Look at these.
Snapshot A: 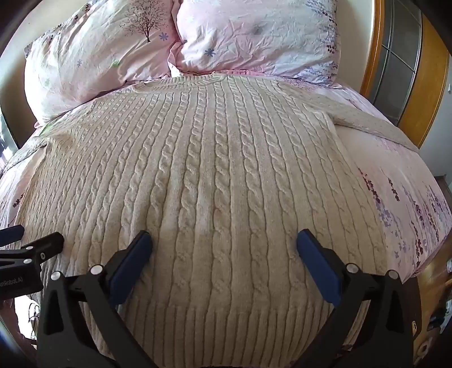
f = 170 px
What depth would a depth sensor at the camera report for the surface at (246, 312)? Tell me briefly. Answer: 7.9 cm from the camera.
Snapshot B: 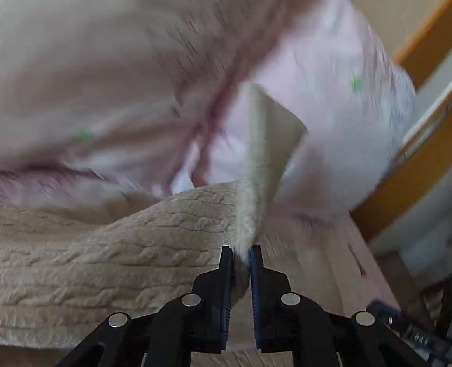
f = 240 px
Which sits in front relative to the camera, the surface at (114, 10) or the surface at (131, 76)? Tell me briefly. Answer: The surface at (114, 10).
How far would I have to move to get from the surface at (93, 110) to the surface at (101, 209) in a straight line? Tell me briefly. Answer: Around 8.5 cm, point to point.
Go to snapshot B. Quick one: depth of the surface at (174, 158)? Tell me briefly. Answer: That's 26.4 cm.
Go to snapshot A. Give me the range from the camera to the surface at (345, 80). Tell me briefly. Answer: Maybe 44.7 cm.
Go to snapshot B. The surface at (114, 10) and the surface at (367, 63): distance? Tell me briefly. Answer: The distance is about 27.6 cm.
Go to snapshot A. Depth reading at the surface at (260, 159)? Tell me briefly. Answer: The camera is 15.6 cm from the surface at (260, 159).
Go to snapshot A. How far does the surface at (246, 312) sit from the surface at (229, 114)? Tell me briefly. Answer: About 21.1 cm.
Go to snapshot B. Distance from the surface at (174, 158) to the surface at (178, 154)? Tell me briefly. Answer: About 0.7 cm, straight-line.
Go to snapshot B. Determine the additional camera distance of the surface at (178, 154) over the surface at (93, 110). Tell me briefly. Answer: The surface at (178, 154) is 9.6 cm farther back.
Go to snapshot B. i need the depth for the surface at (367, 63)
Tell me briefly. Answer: It's about 23.3 cm away.
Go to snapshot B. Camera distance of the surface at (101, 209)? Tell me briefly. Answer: It's roughly 19.1 cm from the lens.
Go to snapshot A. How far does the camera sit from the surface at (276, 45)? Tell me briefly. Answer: Close to 28.2 cm.
